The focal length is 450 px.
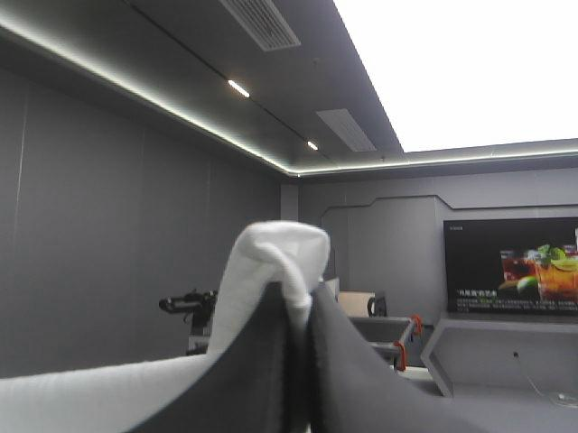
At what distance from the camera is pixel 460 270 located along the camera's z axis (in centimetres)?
432.2

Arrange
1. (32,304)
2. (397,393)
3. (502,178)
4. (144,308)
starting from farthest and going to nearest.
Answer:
1. (502,178)
2. (144,308)
3. (32,304)
4. (397,393)

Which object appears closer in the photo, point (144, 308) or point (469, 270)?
point (144, 308)

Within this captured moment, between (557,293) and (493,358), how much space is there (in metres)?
0.832

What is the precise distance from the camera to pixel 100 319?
2684 mm

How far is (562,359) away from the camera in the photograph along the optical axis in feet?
13.276

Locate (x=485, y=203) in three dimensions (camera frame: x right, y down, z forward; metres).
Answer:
(1.783, 0.070, 4.058)

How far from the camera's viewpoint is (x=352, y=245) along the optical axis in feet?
15.039

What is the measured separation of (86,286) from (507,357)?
145.60 inches

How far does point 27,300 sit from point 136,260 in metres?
0.750

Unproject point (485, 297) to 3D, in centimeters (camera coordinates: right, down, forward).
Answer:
(187.5, 96.7, 427.4)

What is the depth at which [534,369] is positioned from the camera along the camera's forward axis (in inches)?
161.65

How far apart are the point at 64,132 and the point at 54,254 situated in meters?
0.648

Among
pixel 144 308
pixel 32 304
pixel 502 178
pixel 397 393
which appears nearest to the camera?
pixel 397 393

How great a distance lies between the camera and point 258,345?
8.5 cm

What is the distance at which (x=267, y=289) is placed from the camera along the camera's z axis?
112mm

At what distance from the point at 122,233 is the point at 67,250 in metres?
0.392

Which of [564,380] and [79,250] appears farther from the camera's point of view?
[564,380]

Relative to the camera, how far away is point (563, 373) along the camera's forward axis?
4.031 meters

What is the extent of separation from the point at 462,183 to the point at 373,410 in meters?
4.357

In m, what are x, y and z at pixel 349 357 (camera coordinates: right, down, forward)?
(0.011, 0.029, 0.081)

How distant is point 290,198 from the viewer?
15.615 feet

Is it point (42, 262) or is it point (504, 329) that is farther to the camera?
point (504, 329)
